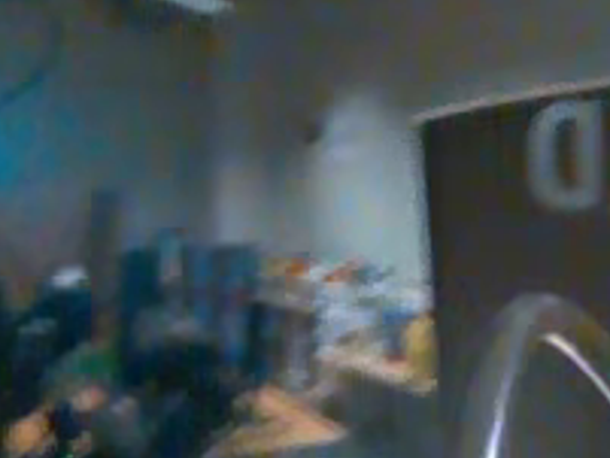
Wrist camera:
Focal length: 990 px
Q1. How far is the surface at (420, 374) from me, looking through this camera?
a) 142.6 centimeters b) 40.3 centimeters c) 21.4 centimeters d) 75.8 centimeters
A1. d

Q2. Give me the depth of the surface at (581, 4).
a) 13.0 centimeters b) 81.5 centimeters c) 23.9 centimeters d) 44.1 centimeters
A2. b

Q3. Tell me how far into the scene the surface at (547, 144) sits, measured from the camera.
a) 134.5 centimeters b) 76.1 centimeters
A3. b

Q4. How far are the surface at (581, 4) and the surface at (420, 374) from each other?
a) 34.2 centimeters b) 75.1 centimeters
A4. a

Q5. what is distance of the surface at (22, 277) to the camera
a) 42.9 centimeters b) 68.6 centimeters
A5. b

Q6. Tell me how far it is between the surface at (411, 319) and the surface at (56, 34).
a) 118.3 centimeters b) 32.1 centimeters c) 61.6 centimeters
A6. b

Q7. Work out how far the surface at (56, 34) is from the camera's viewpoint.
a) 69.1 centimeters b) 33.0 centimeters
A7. a

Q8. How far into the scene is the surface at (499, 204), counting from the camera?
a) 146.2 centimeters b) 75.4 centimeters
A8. b

